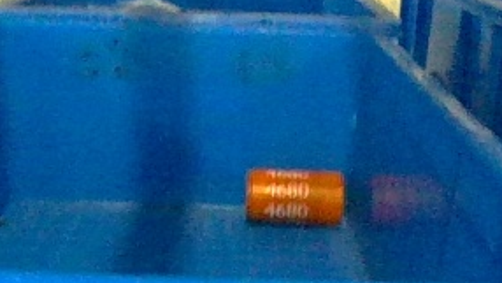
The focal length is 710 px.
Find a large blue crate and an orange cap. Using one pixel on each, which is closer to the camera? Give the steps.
Large blue crate: at (480, 27), depth: about 66.8 cm
Orange cap: at (295, 197), depth: about 56.3 cm
Comparison: 56.3 < 66.8
Closer: orange cap
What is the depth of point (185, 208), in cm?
60.9
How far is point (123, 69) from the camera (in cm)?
56.9
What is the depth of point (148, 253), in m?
0.546
